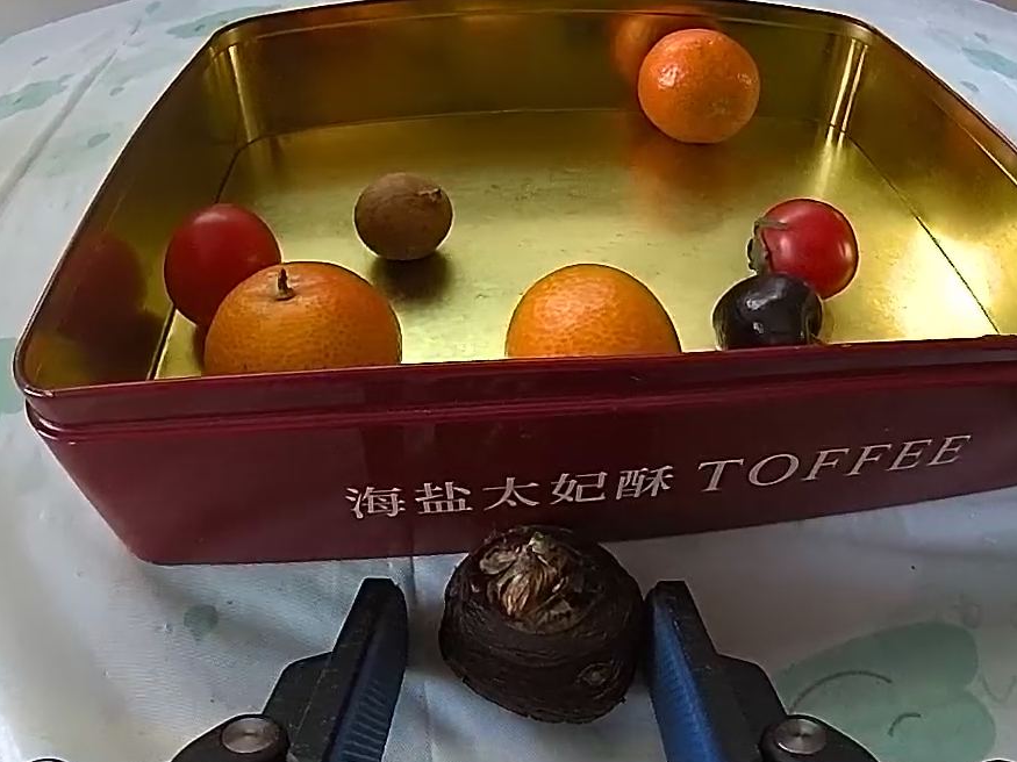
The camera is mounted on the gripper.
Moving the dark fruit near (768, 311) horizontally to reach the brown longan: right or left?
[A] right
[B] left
[B]
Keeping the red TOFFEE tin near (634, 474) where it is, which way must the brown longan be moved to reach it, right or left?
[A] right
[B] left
[A]
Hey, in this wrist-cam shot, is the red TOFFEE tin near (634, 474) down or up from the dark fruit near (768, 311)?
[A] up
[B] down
[B]
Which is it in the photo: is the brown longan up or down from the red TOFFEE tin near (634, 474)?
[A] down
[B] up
[B]
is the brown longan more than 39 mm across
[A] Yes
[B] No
[B]
